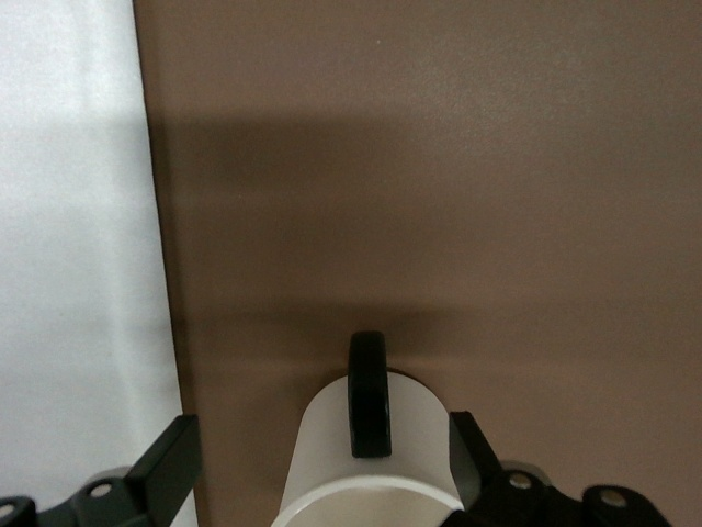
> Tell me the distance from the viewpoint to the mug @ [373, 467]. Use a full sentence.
The mug @ [373, 467] is at a depth of 165 mm.
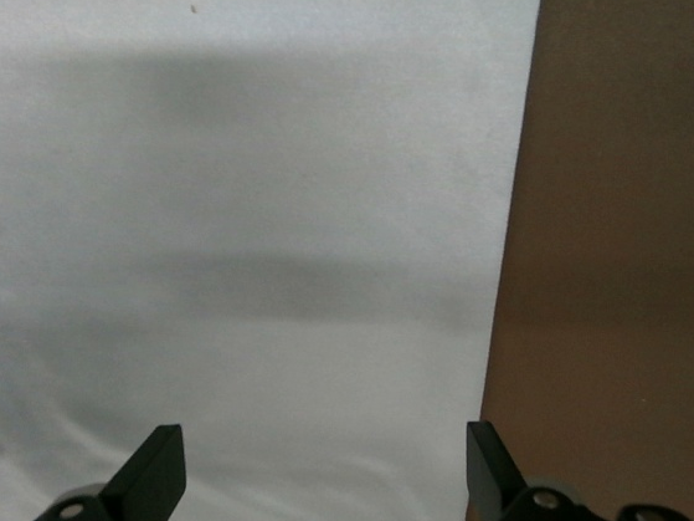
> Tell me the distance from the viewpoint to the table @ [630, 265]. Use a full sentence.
The table @ [630, 265] is at a depth of 237 mm.
